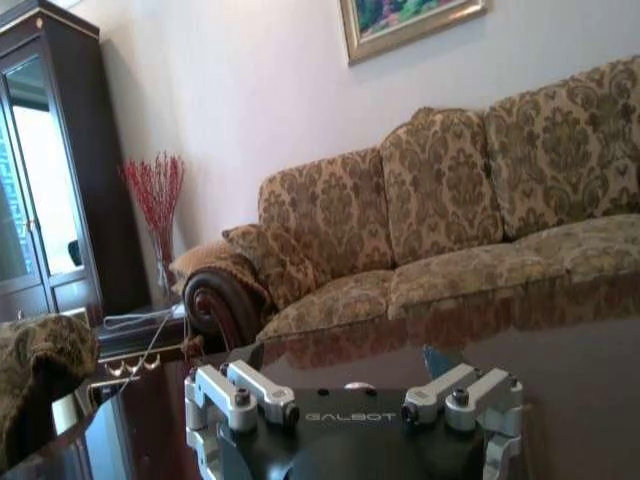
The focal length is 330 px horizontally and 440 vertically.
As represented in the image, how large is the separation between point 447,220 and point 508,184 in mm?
303

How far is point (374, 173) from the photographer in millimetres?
1759

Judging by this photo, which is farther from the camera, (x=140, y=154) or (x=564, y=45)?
(x=140, y=154)

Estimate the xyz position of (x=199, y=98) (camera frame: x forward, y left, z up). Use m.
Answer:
(2.302, 0.876, 0.772)

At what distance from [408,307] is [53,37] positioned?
8.369 feet

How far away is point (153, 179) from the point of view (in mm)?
2301

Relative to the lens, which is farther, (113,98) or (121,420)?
(113,98)

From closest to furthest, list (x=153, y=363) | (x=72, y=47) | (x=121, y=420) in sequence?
(x=121, y=420) < (x=153, y=363) < (x=72, y=47)

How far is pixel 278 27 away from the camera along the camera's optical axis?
2.116 metres

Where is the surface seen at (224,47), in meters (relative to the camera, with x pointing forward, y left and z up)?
(2.222, 0.675, 1.008)

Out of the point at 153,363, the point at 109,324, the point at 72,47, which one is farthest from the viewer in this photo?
the point at 72,47

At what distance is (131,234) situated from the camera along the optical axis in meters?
2.468

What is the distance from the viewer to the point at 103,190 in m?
2.287

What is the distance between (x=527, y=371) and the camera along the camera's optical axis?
0.421 m

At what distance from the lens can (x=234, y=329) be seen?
1329 millimetres

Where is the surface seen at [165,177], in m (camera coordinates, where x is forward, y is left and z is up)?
(2.329, 1.132, 0.355)

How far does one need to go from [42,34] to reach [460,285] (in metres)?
2.678

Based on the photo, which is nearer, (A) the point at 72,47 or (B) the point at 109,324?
(B) the point at 109,324

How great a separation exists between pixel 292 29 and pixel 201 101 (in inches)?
29.57

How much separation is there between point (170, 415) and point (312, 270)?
42.73 inches

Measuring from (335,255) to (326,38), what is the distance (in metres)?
1.062

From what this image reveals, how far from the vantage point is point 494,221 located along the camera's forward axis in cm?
154.9

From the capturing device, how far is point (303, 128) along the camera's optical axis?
2127 millimetres
